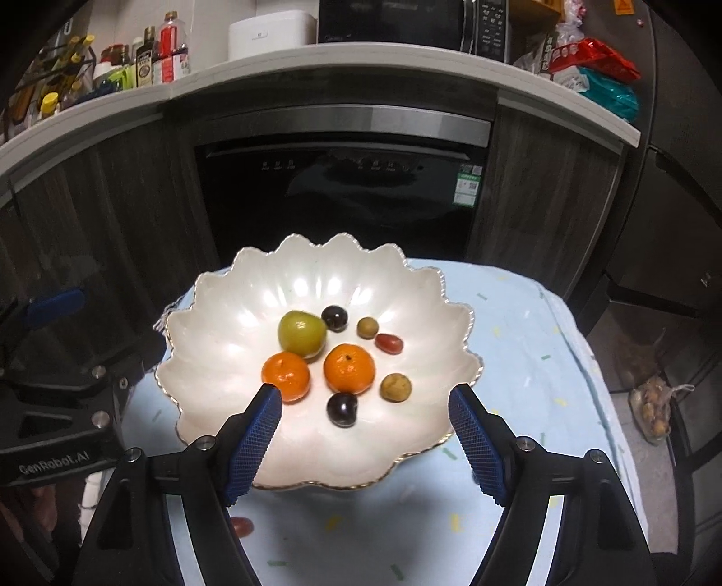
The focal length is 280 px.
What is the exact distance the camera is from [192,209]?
1.726 feet

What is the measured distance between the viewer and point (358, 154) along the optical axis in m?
0.441

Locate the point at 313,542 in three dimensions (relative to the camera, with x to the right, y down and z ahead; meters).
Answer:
(-0.039, 0.175, 0.152)

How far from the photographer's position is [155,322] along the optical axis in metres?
0.462

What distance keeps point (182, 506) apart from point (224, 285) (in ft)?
0.765

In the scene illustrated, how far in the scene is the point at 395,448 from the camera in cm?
18.2

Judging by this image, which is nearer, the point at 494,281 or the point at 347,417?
the point at 347,417

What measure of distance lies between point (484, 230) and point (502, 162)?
14.9cm

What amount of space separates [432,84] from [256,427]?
0.506 meters

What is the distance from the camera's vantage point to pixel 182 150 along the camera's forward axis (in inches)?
16.85

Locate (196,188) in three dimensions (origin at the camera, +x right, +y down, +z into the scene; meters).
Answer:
(-0.377, -0.276, 0.495)

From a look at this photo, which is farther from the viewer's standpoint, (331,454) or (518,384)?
(518,384)

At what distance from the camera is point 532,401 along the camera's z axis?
0.788ft

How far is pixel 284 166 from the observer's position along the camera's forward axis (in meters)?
0.465

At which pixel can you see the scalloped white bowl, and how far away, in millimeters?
[217, 315], 267 millimeters

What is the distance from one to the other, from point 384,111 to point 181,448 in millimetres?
540

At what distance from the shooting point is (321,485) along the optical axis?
142mm

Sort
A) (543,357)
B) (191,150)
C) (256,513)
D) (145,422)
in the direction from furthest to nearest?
(191,150) → (543,357) → (145,422) → (256,513)
